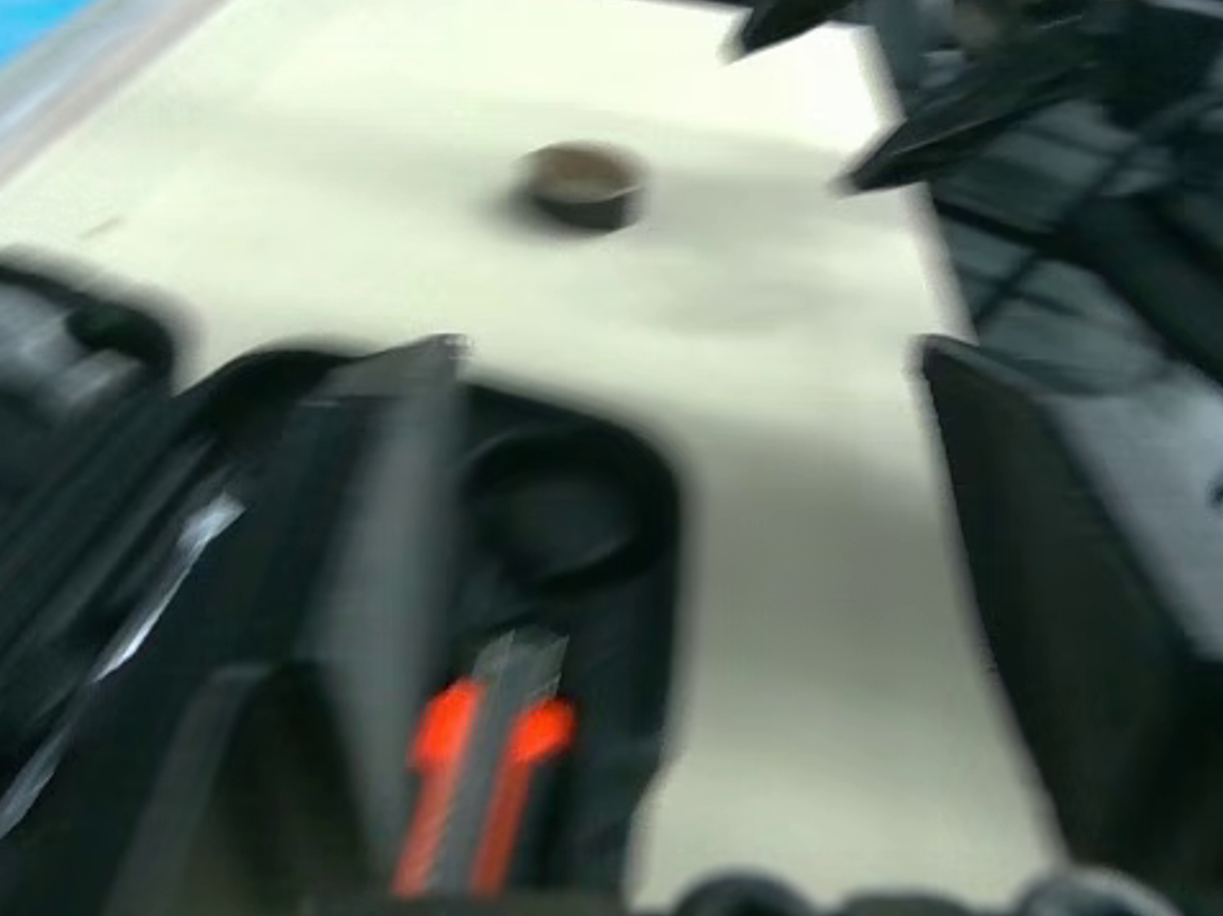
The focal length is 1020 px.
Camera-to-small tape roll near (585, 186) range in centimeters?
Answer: 43.0
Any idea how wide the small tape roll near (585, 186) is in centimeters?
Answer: 4.9
